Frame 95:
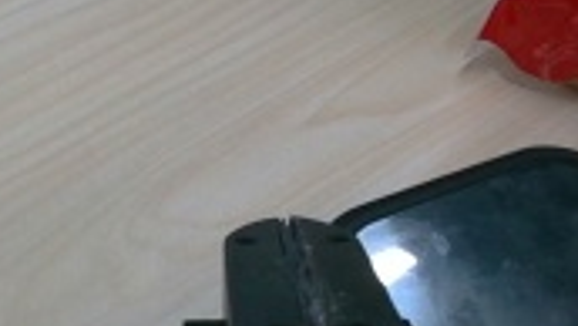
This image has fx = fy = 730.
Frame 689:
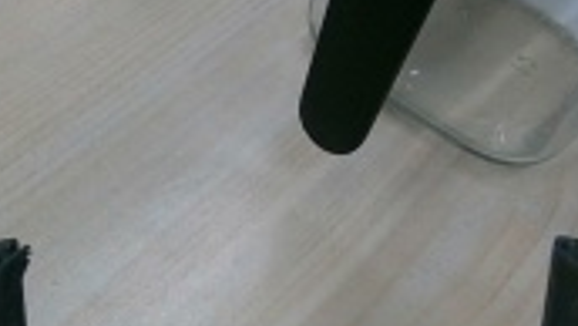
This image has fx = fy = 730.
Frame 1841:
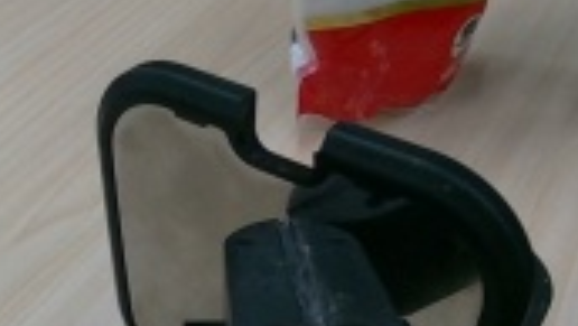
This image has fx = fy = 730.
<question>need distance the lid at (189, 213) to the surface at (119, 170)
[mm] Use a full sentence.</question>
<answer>Measured point to point, the lid at (189, 213) and the surface at (119, 170) are 18 millimeters apart.</answer>
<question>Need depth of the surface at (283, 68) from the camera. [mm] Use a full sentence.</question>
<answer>In this image, the depth of the surface at (283, 68) is roughly 393 millimeters.</answer>
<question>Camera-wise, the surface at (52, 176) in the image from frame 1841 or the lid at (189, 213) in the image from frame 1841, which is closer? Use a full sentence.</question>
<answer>Of the surface at (52, 176) in the image from frame 1841 and the lid at (189, 213) in the image from frame 1841, nearest the camera position is the lid at (189, 213) in the image from frame 1841.</answer>
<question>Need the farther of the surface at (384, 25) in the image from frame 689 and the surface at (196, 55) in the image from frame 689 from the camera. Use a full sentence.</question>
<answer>For the surface at (384, 25) in the image from frame 689 versus the surface at (196, 55) in the image from frame 689, the deeper object is the surface at (196, 55) in the image from frame 689.</answer>
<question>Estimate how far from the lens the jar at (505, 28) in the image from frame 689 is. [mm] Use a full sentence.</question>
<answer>Along the camera's viewing axis, the jar at (505, 28) in the image from frame 689 is 151 millimeters out.</answer>
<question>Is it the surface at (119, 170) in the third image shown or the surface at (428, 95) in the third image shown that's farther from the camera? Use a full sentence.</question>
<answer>Looking at the surface at (119, 170) in the third image shown and the surface at (428, 95) in the third image shown, the one further back is the surface at (428, 95) in the third image shown.</answer>
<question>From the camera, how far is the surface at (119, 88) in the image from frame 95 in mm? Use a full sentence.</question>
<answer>The surface at (119, 88) in the image from frame 95 has a depth from the camera of 264 millimeters.</answer>
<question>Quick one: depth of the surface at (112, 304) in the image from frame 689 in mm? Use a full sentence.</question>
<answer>The distance from the camera to the surface at (112, 304) in the image from frame 689 comes out to 141 millimeters.</answer>
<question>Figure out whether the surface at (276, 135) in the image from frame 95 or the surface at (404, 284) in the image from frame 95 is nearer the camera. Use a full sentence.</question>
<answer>The surface at (404, 284) in the image from frame 95 and the surface at (276, 135) in the image from frame 95 differ in depth, and the closer of them is the surface at (404, 284) in the image from frame 95.</answer>
